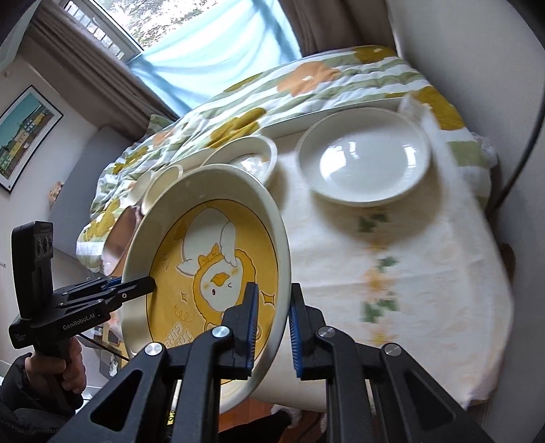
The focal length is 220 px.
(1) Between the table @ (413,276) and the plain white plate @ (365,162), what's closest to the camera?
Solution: table
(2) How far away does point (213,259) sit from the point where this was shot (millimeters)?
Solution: 178
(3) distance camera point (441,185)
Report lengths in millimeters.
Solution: 197
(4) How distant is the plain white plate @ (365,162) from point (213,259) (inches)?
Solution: 9.4
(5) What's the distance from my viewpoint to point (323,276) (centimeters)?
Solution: 23.3
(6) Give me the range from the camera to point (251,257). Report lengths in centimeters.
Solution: 15.6
